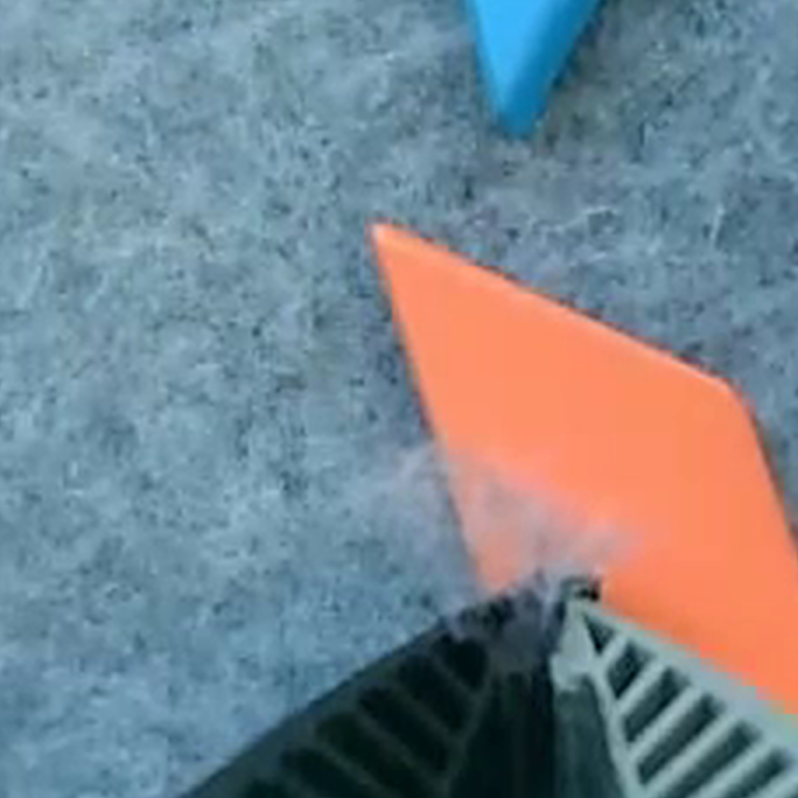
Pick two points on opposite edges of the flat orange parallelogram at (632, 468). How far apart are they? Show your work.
Real span ≈ 1.8 cm
Opposite edges: (585, 559), (688, 364)
Span in pixels = √((688 - 585)² + (559 - 364)²) = 221 px
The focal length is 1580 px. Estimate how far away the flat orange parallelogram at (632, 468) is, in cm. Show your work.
Distance = focal length × real span / span in pixels = 1580 × 1.8 / 221 = 12.9 cm
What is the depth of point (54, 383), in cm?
14.6
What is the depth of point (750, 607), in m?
0.12
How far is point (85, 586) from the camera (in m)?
0.14
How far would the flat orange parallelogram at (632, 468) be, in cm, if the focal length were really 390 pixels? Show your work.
Distance = focal length × real span / span in pixels = 390 × 1.8 / 221 = 3.2 cm
